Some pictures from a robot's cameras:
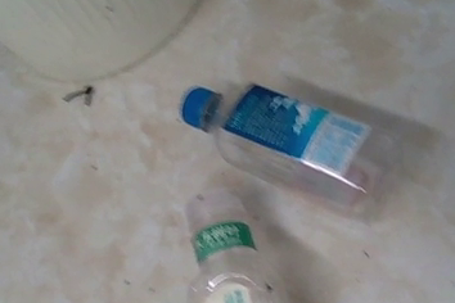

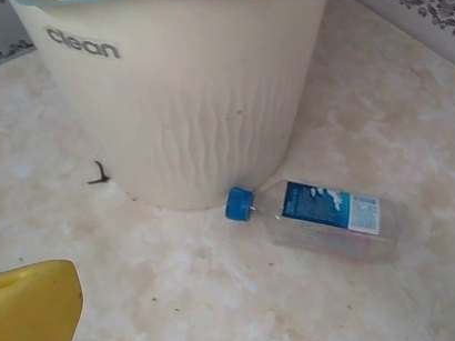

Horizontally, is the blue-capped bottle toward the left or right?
right
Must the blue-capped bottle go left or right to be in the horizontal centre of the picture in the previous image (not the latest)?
left
